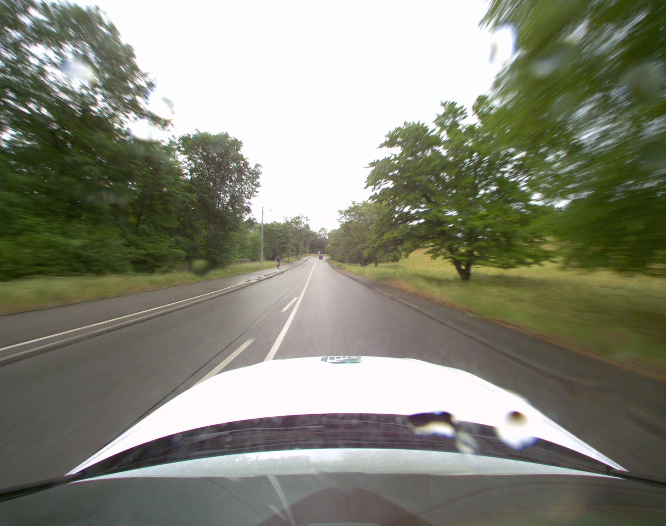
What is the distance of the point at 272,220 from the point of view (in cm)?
6473

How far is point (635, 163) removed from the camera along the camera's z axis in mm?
4150

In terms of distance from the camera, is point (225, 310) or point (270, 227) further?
point (270, 227)

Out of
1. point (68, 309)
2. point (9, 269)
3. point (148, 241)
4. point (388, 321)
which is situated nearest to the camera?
point (388, 321)

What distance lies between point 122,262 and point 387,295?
563 inches

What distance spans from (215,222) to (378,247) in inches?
761

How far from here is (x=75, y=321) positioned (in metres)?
6.02

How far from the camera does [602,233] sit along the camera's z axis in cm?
544

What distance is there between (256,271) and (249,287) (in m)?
13.1

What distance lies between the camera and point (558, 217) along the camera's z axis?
5.73 meters

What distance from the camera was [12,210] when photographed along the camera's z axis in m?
10.5

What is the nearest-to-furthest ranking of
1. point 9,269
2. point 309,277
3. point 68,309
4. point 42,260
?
point 68,309 → point 9,269 → point 42,260 → point 309,277

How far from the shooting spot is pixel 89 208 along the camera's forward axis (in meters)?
13.9

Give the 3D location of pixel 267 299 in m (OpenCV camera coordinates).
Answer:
(-2.93, 1.55, 10.33)

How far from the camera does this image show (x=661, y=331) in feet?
16.5

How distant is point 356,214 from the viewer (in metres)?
46.1

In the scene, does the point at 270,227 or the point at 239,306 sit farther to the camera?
the point at 270,227

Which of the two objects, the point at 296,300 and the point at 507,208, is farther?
the point at 507,208

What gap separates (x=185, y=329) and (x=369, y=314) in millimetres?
4710

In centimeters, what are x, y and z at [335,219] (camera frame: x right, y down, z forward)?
(-35, -851, 5123)

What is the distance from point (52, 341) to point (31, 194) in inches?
517

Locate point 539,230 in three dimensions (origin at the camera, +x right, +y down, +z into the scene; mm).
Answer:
(4536, -682, 5611)

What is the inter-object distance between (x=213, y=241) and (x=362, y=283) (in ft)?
55.8
